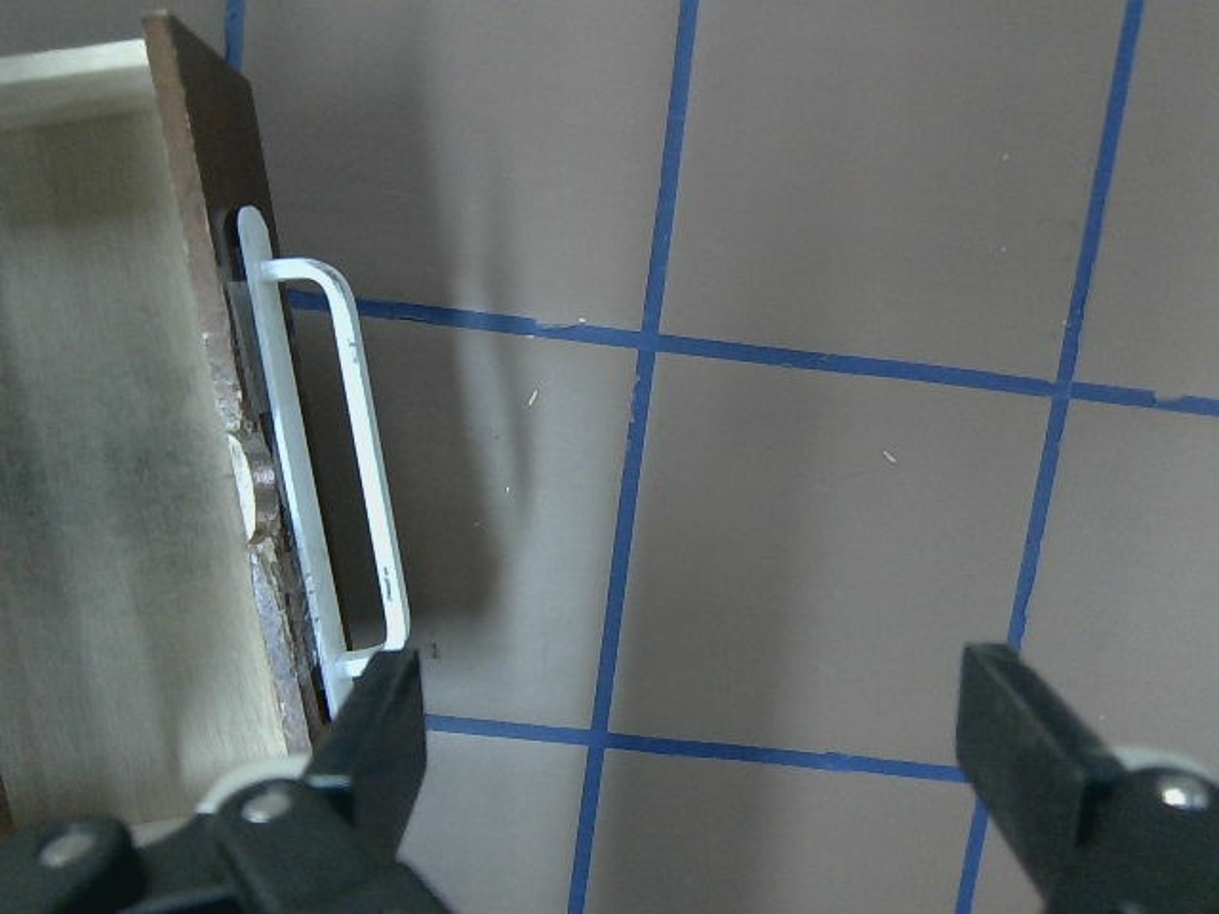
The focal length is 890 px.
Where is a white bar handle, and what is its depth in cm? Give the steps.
Pixel: (315, 570)
Endpoints: (280, 461), (379, 443)
Span in the image = sqrt((379 - 280)^2 + (461 - 443)^2) = 101 px
Real span ≈ 3.7 cm
Distance = focal length * real span / span in the image = 890 * 3.7 / 101 = 32.6 cm
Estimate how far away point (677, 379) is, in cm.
49.7
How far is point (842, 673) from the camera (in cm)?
52.3
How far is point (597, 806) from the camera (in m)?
0.531
